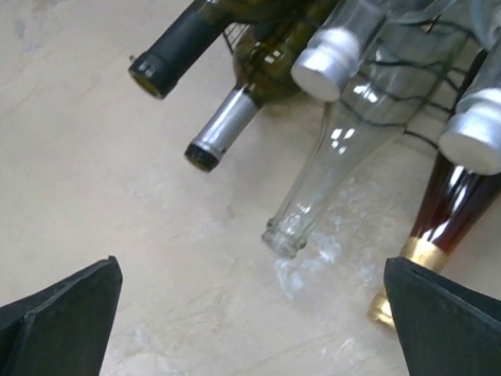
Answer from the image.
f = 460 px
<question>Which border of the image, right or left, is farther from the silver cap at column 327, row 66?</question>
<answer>left</answer>
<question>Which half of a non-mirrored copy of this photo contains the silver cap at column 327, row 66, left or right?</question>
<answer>right</answer>
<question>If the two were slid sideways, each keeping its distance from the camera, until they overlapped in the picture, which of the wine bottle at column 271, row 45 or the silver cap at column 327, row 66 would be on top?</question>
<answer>the silver cap</answer>
